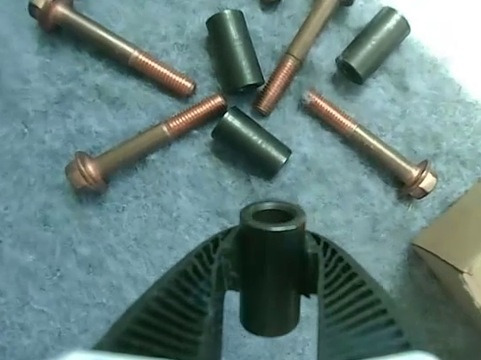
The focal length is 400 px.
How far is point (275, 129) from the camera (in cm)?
19.3
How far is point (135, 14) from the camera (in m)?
0.19
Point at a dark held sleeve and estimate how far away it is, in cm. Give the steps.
Location: (272, 276)
Edges: (273, 200), (278, 335)
Size in pixels = √((278 − 273)² + (335 − 200)²) = 135 px
True size ≈ 3.9 cm
Distance from the camera = focal length × true size / size in pixels = 400 × 3.9 / 135 = 11.6 cm
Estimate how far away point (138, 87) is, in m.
0.19
